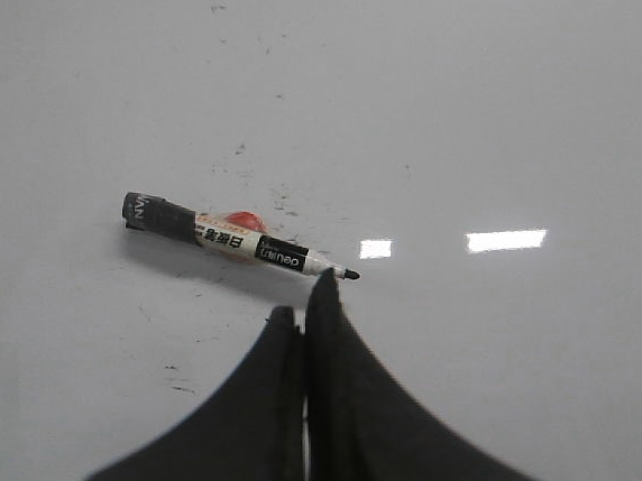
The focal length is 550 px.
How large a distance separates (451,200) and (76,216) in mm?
227

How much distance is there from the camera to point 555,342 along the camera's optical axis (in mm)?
327

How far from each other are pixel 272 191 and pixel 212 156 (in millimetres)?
43

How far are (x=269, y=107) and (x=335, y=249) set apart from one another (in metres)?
0.10

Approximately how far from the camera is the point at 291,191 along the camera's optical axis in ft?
1.09

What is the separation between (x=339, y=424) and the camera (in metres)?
0.08

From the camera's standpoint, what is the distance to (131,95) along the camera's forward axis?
340 millimetres

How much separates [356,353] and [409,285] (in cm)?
23.6

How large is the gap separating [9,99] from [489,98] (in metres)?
0.30

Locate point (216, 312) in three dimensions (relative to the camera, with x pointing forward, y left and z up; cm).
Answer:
(32.7, 6.2, -4.2)

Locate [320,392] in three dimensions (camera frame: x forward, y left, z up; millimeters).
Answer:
(97, 0, -27)

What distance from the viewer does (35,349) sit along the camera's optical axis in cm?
32.6

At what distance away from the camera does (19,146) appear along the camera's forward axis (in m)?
0.34

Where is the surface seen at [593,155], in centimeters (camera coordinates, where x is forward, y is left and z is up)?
(33.5, -16.4, 5.1)

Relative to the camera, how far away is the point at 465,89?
13.37 inches

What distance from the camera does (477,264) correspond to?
1.082 feet

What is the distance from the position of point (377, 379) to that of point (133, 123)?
11.60 inches

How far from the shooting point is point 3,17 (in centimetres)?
34.5
